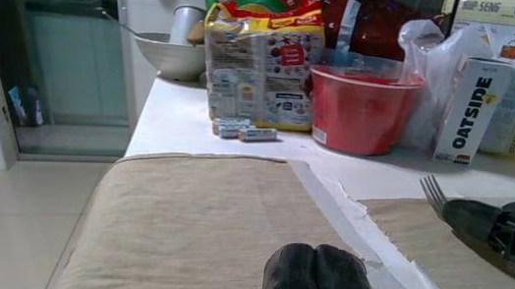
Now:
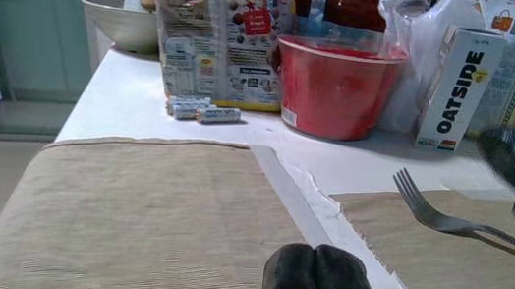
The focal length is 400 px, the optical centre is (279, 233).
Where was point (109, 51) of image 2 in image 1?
[156, 79]
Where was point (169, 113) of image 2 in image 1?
[215, 133]
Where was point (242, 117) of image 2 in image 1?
[278, 136]
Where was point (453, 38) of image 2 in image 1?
[464, 66]
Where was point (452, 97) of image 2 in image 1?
[465, 117]
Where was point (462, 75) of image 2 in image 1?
[473, 97]
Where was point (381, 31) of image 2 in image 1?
[401, 60]
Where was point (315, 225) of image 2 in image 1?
[346, 224]
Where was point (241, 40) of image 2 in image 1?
[277, 70]
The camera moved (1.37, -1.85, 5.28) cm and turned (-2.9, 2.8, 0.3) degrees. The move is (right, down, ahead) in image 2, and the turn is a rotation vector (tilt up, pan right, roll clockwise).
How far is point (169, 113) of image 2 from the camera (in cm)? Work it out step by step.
Same point in image 1: (215, 133)
Lens distortion: small
Without the rotation = (215, 133) rotated by (2.9, -2.8, -0.3) degrees = (193, 111)
Parallax in x = 193 − 169 = 24 px
Pixels from centre = 193 − 279 = -86 px
Depth = (focal length × move right − pixels from centre × move ahead) ÷ parallax = (400 × 1.37 − (-86) × 5.28) ÷ 24 = (548 − (-454.08)) ÷ 24 = 1002.08 ÷ 24 = 41.8 cm
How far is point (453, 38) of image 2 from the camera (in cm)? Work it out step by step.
Same point in image 1: (464, 66)
Lens distortion: small
Without the rotation = (464, 66) rotated by (2.9, -2.8, -0.3) degrees = (444, 45)
Parallax in x = 444 − 453 = -9 px, too small to triangulate
Depth by eye ≈ 36.5 cm
